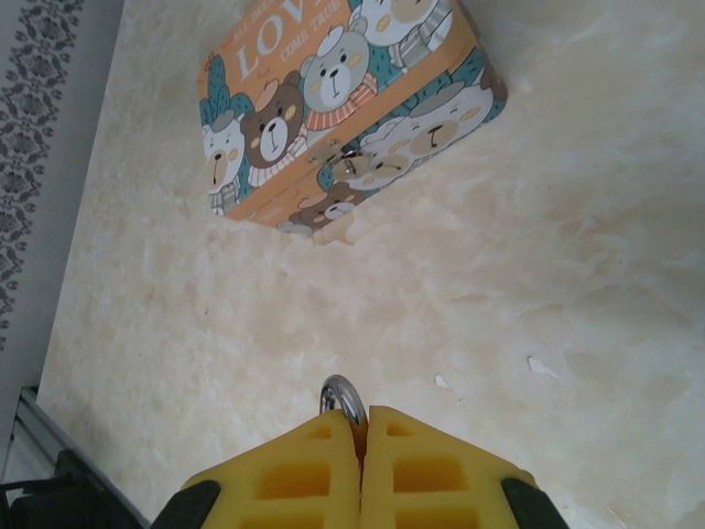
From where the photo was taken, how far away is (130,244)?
503mm

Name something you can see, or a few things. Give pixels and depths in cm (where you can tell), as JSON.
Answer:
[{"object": "small silvery fitting", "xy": [337, 162], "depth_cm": 23.8}, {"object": "small silvery ring", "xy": [343, 396]}]

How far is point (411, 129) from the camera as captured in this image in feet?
0.755

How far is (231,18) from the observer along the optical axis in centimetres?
43.8

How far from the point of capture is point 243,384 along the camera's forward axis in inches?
13.19

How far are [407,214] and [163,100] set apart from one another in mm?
391

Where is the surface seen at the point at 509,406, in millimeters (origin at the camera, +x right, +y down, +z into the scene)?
(76, 66, 209)

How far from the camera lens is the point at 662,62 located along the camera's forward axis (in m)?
0.191

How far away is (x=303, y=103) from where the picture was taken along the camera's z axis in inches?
9.01

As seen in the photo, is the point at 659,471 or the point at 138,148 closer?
the point at 659,471

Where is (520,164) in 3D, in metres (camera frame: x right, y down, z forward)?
(0.087, -0.054, 0.225)

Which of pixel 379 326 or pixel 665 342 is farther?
pixel 379 326

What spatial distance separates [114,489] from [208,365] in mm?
197

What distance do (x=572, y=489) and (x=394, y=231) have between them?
0.160 meters

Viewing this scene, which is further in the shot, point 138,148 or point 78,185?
point 78,185

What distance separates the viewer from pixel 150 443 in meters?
0.406

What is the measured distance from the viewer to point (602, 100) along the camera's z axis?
0.204 m

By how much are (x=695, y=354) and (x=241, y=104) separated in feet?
0.866
